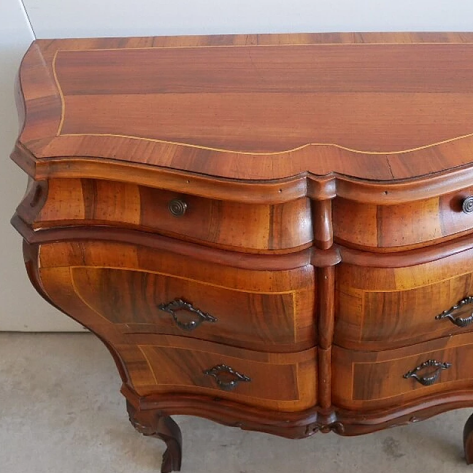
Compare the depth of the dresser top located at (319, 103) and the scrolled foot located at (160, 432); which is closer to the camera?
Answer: The dresser top.
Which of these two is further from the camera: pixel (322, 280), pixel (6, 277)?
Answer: Pixel (6, 277).
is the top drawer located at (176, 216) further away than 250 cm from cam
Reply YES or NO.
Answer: NO.
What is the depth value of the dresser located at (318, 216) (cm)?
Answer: Around 112.8 cm.
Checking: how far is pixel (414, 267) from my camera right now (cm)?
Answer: Around 116.7 cm.
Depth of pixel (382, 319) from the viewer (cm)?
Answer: Around 122.7 cm.
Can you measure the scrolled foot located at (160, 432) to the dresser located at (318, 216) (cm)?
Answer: Around 71.8 cm.
